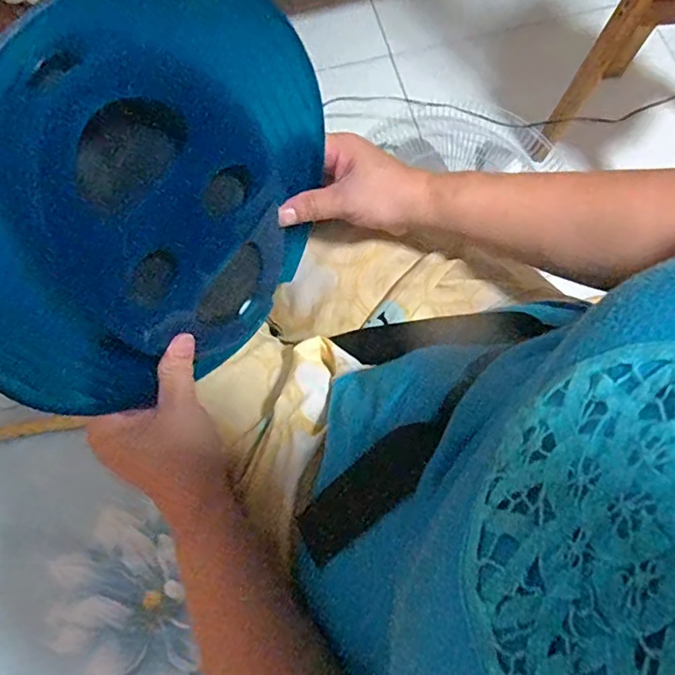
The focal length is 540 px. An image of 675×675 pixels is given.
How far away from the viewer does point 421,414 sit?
12.10 inches

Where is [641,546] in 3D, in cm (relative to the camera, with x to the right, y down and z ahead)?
(9.5, 6.5, 17.5)

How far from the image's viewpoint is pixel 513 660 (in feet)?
0.573

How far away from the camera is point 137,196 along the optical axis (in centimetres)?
30.2

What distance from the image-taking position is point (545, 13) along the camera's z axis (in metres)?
1.144

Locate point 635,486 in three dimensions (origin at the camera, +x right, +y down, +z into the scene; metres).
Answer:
(0.099, 0.049, 0.184)

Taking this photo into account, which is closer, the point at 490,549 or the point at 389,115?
the point at 490,549

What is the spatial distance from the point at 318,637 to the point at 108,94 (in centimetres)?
29.8

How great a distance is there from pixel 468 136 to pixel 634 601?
3.396 feet

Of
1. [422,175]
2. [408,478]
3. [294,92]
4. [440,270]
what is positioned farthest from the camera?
[440,270]

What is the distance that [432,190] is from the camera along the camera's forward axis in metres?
0.378

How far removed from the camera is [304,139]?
0.367 m

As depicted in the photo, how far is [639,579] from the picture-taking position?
17.1 centimetres

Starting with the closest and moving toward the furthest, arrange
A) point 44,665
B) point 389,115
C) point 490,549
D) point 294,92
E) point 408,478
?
point 490,549 < point 408,478 < point 294,92 < point 44,665 < point 389,115

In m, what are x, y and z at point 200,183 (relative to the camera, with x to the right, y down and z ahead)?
(-0.084, -0.095, 0.327)

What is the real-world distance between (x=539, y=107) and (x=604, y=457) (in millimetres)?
1188

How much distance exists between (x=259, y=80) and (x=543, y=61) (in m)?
1.089

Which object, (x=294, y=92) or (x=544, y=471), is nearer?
(x=544, y=471)

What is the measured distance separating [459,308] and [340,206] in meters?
0.128

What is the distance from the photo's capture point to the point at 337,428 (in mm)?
366

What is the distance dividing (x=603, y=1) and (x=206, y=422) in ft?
4.252

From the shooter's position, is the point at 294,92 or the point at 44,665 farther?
the point at 44,665

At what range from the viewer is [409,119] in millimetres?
1084
